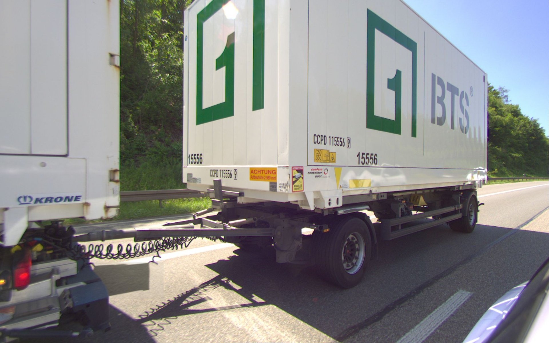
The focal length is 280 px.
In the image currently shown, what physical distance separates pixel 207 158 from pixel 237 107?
117 cm

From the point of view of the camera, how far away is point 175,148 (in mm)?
2048

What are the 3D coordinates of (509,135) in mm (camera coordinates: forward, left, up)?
(78869, -66302, 8763)

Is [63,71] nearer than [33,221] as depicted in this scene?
Yes

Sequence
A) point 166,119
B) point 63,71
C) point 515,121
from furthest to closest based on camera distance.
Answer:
1. point 515,121
2. point 166,119
3. point 63,71

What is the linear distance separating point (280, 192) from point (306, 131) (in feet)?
2.60

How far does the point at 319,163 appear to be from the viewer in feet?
10.1

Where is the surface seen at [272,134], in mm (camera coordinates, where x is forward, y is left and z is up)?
(3432, -24, 390)

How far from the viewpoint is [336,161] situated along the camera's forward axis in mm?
3279

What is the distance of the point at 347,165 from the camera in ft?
11.2

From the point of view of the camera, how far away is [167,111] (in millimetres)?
2025

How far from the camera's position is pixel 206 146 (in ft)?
15.7

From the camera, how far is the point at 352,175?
3511 millimetres

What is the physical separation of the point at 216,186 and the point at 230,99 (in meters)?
1.36

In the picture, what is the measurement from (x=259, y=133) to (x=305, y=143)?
2.72 feet

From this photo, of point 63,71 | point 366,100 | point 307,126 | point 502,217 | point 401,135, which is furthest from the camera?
point 502,217

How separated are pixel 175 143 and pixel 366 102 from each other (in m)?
2.63

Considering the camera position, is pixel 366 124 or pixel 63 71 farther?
pixel 366 124

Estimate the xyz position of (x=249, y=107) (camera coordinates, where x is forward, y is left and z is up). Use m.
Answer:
(3.79, 0.28, 0.77)

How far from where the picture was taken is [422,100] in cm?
485

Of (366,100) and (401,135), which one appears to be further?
(401,135)

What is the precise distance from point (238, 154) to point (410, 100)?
112 inches

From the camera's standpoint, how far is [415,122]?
15.1 ft
